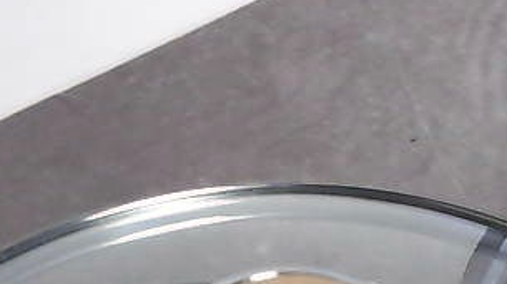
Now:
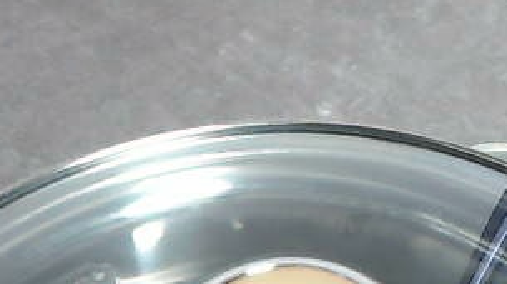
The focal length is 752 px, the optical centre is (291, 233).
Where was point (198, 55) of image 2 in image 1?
hidden
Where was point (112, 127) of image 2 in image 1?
hidden
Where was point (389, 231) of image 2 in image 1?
out of view
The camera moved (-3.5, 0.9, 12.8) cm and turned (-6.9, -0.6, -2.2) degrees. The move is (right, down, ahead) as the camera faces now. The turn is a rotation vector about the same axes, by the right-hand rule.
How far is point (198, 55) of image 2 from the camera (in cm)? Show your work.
In image 1: hidden, so can't triangulate
Depth ≈ 48.1 cm
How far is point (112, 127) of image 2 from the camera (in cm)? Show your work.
In image 1: hidden, so can't triangulate
Depth ≈ 43.7 cm
